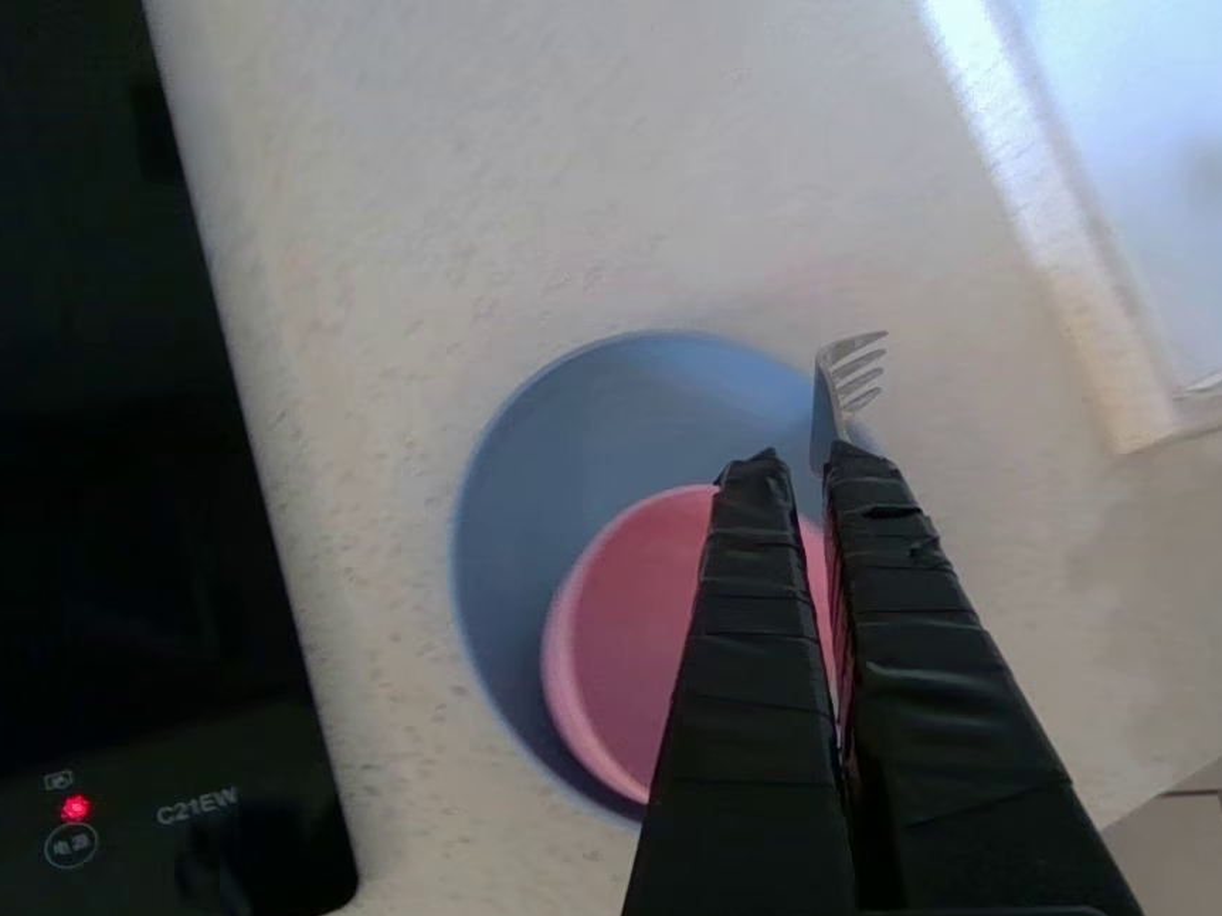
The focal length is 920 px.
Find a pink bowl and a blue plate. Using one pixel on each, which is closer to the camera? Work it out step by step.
Pink bowl: pixel (627, 640), depth ≈ 29.8 cm
Blue plate: pixel (564, 468), depth ≈ 34.9 cm
Depths: 29.8 < 34.9
Answer: pink bowl
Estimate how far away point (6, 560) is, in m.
0.27
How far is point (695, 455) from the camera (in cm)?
37.7
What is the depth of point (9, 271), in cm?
29.5
